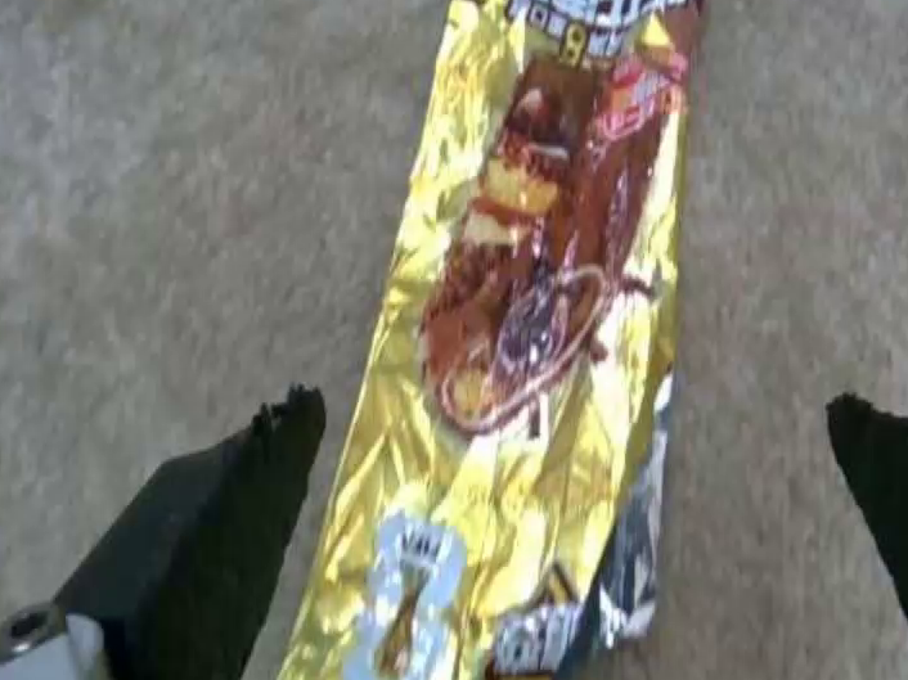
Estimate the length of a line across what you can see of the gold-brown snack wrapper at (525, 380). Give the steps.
Physical size ≈ 6.7 cm
Opposite edges: (374, 341), (653, 413)
Size in the image = sqrt((653 - 374)^2 + (413 - 341)^2) = 288 px
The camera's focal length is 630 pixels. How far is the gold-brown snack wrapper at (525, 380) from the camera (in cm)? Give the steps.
Depth = focal length * physical size / size in the image = 630 * 6.7 / 288 = 14.7 cm
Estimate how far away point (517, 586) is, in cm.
13.4
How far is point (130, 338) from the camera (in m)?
0.157
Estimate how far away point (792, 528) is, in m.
0.162
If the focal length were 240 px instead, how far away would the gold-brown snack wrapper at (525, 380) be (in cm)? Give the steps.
Depth = focal length * physical size / size in the image = 240 * 6.7 / 288 = 5.6 cm
